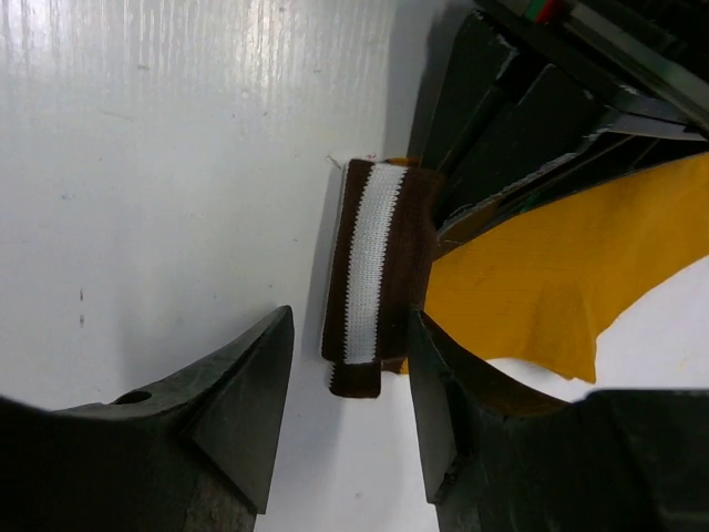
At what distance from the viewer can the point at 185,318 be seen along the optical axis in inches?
5.65

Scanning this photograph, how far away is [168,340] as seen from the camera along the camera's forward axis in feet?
0.470

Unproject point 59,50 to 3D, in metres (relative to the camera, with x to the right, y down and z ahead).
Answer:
(-0.079, -0.056, 0.112)

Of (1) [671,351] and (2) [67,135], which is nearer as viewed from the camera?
(2) [67,135]

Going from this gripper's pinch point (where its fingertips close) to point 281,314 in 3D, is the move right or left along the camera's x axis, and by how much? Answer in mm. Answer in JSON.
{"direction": "left", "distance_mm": 20}

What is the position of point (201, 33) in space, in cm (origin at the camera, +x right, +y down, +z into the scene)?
(-4.7, -6.6, 12.4)

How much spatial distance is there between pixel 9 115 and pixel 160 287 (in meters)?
0.059

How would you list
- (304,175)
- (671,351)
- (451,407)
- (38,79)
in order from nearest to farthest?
(451,407), (38,79), (304,175), (671,351)

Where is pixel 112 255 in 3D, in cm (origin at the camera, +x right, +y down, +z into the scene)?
(-7.5, -0.2, 13.0)

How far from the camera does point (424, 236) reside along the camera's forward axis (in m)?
0.145

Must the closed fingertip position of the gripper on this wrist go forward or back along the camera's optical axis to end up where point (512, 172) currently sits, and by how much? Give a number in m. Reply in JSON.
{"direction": "back", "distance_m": 0.031}

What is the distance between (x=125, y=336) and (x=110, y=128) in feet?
0.208

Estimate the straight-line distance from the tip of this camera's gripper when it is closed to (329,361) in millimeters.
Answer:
21

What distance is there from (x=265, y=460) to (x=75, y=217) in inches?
3.39

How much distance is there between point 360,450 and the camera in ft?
0.623

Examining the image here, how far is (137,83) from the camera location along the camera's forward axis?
0.121 metres

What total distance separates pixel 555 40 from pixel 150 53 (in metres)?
0.108

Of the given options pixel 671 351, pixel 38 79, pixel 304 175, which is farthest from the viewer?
pixel 671 351

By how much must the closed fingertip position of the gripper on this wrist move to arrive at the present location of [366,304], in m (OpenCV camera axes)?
(0.006, -0.005, 0.000)

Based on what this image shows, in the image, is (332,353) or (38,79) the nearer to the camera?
(38,79)

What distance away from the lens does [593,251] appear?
0.207 metres

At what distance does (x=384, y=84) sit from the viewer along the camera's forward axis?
0.152 metres

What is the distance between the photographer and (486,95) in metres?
0.122

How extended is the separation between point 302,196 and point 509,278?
10.1cm

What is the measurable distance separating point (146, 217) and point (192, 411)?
0.083 metres

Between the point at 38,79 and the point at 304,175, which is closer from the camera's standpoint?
the point at 38,79

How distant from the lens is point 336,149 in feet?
0.493
